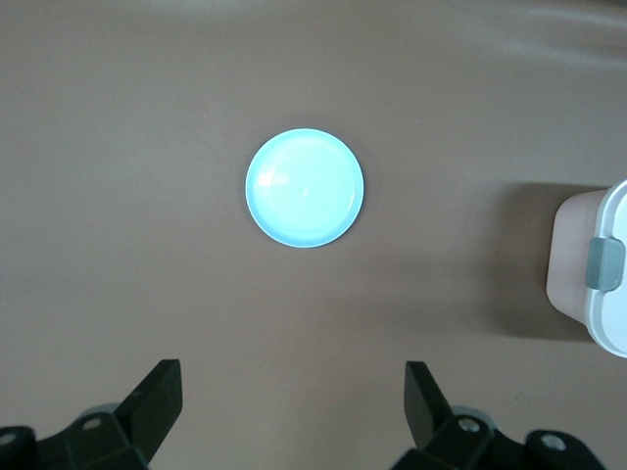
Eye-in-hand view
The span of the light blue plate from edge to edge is eighteen centimetres.
